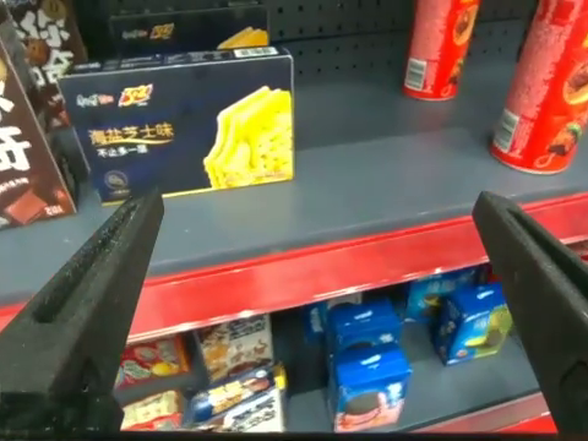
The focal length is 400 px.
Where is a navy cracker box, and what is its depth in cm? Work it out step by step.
Location: (195, 123)
Opposite edges: (76, 136), (292, 110)
Apparent span = √((292 − 76)² + (136 − 110)²) = 218 px
Actual span ≈ 15.9 cm
Distance from the camera = focal length × actual span ÷ apparent span = 400 × 15.9 ÷ 218 = 29.2 cm
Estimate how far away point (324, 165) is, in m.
0.374
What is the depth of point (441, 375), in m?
0.656
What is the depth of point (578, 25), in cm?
28.9
